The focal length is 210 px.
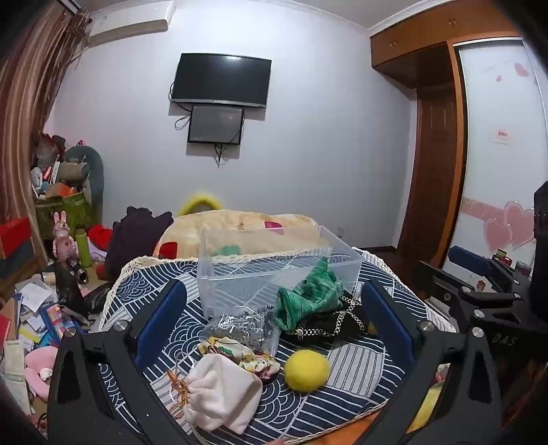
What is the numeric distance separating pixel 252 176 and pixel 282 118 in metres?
0.535

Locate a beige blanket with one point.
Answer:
(247, 226)

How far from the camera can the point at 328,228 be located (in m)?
1.975

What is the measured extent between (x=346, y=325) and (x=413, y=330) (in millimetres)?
196

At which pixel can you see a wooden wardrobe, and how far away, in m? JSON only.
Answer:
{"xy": [435, 137], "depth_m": 1.581}

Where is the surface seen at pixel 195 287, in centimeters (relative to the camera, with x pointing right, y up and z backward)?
(-13.7, -11.4, -33.4)

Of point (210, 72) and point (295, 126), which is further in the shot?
point (295, 126)

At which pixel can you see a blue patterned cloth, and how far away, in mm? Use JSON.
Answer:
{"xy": [360, 370], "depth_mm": 189}

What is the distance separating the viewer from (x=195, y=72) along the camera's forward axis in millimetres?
1201

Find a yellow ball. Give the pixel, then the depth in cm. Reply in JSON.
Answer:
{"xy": [307, 372], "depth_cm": 16.5}

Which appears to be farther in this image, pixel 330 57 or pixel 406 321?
pixel 330 57

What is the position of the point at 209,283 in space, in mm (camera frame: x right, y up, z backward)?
(-81, -78, -248)

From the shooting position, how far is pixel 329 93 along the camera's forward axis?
1.573m

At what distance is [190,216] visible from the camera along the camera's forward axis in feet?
2.970

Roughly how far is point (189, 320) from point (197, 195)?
1430 mm

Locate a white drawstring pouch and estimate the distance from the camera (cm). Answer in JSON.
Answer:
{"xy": [223, 394], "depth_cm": 13.2}

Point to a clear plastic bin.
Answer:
[240, 281]

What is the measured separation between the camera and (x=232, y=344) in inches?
7.21

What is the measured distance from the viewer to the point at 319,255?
46.7cm

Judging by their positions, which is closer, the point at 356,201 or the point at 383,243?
the point at 356,201

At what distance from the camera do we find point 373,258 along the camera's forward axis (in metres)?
0.449

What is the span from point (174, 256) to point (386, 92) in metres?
2.387

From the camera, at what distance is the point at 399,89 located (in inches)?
68.02
